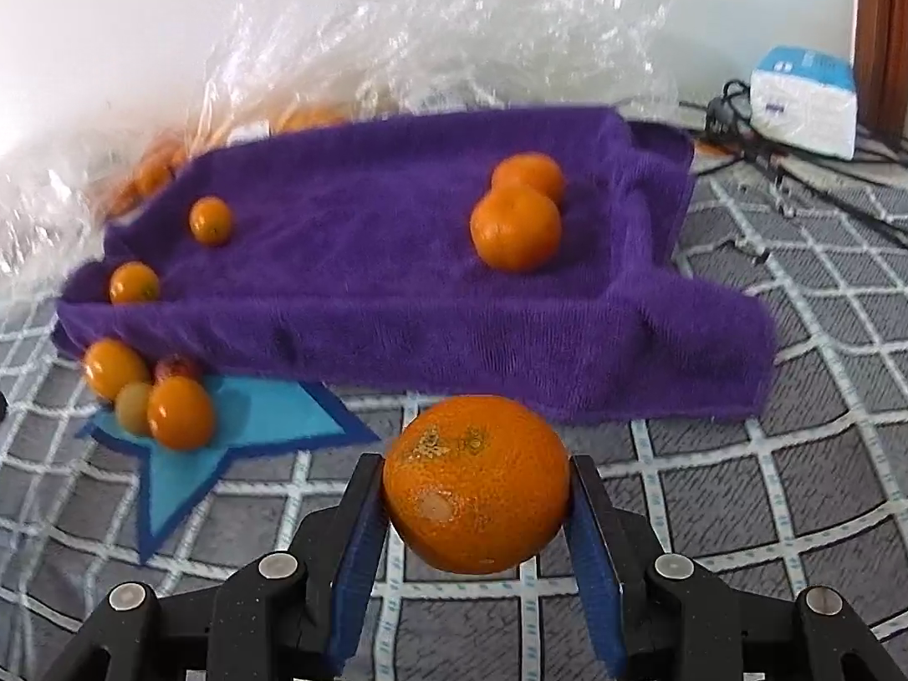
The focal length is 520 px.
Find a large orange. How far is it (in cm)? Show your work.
Pixel: (476, 471)
Endpoints: (383, 485), (568, 485)
Size in the image = 568 − 383 = 185 px
Actual size ≈ 3.8 cm
Distance = focal length × actual size ÷ size in the image = 520 × 3.8 ÷ 185 = 10.7 cm
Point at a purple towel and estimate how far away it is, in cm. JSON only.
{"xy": [347, 276], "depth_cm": 26.4}
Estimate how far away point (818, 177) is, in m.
0.291
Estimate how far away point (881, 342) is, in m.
0.179
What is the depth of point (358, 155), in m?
0.352
